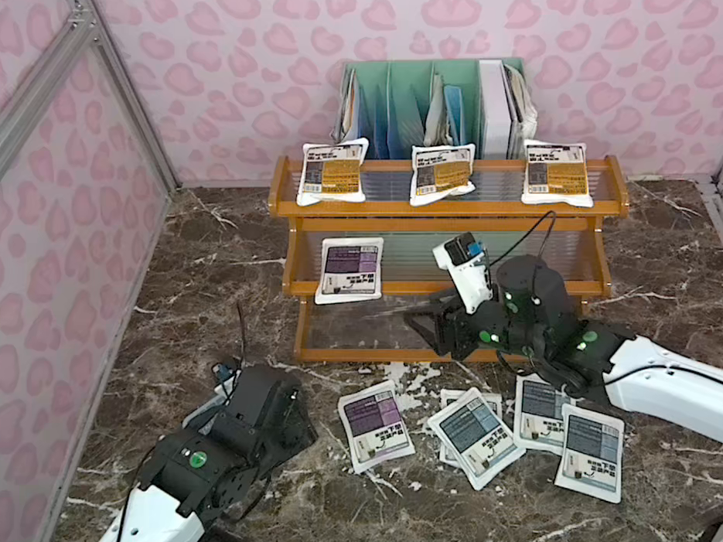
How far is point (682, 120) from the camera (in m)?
1.17
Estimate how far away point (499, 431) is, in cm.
87.3
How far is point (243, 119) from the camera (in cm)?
115.8
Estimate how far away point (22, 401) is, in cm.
83.3
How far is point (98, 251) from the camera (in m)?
1.02
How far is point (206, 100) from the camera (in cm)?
112.2
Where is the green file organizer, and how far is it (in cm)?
(488, 105), 97.6 cm
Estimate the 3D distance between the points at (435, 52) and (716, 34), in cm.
49.5
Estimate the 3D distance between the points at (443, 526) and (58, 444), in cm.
61.6
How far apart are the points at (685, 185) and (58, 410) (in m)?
1.24
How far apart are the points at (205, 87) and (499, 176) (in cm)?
58.5
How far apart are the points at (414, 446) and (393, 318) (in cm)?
23.0
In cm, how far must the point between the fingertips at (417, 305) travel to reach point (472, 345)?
10.4
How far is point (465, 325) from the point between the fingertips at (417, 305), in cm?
10.4
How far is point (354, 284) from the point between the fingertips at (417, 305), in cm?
12.4
